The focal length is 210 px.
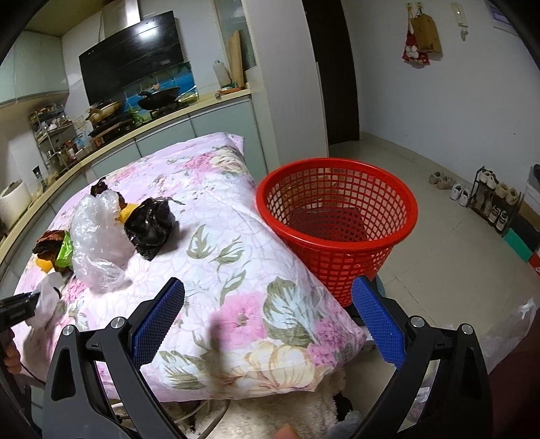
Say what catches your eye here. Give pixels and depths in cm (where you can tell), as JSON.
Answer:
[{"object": "fluffy white rug", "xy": [270, 419]}, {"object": "red mesh basket", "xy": [338, 216]}, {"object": "black bag", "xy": [150, 226], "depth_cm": 17.1}, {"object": "shoe rack", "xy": [493, 199]}]

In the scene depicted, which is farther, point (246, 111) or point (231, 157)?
point (246, 111)

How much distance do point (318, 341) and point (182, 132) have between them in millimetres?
1247

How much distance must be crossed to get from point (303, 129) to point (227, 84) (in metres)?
0.82

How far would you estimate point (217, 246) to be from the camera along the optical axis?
0.18 meters

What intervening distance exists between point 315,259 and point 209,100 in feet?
3.83

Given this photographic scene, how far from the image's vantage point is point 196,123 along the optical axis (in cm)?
106.7

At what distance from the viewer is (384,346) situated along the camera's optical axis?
6.5 centimetres

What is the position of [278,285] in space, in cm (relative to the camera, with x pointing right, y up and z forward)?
(0.7, -4.6, 14.6)

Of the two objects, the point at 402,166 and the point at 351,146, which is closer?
the point at 402,166

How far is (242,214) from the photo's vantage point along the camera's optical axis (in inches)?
8.44

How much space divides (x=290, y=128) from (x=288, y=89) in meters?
0.22

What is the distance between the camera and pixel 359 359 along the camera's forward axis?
0.59 m

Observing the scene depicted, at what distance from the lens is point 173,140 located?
107.3 cm

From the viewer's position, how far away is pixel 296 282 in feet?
0.50

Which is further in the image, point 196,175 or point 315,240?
point 196,175

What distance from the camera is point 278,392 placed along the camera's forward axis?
9.4 centimetres

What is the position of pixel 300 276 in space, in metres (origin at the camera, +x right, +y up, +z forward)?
(0.026, -0.044, 0.162)
